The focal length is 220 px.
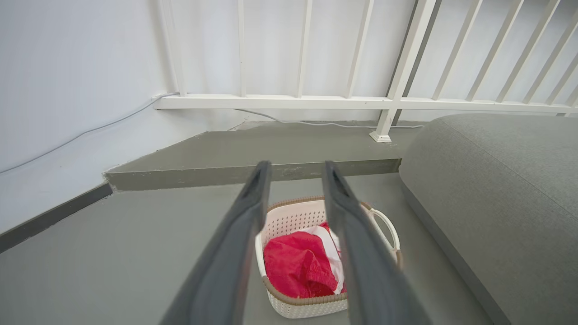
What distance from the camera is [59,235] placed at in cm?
54.4

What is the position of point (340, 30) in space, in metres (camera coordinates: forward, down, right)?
(0.906, -0.517, 0.218)

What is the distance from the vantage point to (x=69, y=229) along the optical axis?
1.844 feet

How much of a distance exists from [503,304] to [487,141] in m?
0.33

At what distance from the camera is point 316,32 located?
89.5cm

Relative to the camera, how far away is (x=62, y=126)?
0.51 m

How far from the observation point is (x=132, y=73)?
0.59 meters

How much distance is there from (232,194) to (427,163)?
582 mm

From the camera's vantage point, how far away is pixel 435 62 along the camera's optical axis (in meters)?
0.99

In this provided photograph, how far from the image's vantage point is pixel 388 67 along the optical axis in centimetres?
103.9

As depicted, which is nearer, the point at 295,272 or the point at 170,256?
the point at 295,272

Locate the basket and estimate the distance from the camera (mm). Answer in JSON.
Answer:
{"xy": [291, 216], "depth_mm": 551}

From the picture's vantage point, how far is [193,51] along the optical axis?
0.72m

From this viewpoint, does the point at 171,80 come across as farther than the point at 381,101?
No

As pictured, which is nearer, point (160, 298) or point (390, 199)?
point (160, 298)

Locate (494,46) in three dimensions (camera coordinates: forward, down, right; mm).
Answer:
(829, -426, 815)

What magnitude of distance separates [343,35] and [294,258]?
2.897 feet

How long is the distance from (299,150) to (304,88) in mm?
345
